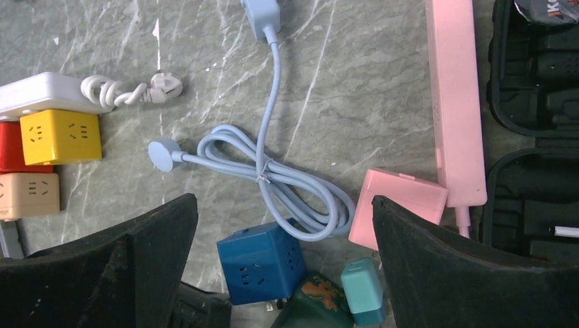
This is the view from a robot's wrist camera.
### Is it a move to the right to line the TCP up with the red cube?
no

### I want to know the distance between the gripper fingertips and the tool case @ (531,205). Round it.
8 inches

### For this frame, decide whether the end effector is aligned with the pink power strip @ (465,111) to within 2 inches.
no

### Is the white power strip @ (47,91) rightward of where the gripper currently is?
no

